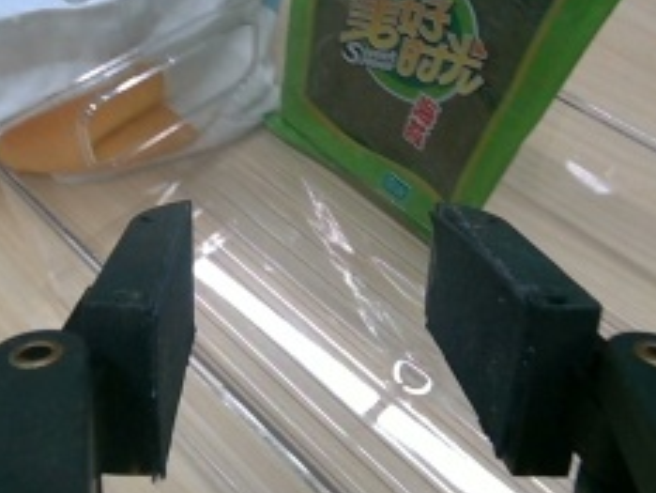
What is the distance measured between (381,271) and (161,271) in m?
0.183

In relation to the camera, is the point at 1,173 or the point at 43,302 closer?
the point at 43,302

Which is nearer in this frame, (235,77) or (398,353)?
(398,353)

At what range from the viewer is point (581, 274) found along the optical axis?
268 mm

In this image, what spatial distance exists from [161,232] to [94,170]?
0.185m

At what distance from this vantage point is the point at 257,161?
11.10 inches

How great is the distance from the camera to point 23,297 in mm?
226

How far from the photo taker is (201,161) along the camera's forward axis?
10.92 inches

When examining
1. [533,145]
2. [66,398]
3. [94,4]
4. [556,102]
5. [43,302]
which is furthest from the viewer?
[556,102]

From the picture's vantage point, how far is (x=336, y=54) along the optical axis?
9.42 inches

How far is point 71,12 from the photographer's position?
0.176 meters

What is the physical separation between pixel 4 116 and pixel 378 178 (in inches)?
5.74

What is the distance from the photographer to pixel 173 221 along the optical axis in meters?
0.093

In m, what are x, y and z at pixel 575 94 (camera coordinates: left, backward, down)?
(-0.132, -0.340, -0.082)

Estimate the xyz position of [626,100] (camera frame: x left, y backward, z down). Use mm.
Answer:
(-158, -341, -79)

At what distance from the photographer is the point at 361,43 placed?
229 millimetres

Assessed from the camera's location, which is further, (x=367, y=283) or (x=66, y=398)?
(x=367, y=283)

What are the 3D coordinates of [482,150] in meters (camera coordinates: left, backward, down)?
(-0.052, -0.215, -0.033)

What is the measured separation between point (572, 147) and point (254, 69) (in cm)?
16.2

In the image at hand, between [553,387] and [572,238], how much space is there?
0.218m

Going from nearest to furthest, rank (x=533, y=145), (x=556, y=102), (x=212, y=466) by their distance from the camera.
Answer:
(x=212, y=466) < (x=533, y=145) < (x=556, y=102)

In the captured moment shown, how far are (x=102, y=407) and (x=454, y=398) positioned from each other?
6.90 inches

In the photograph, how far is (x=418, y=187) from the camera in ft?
0.798
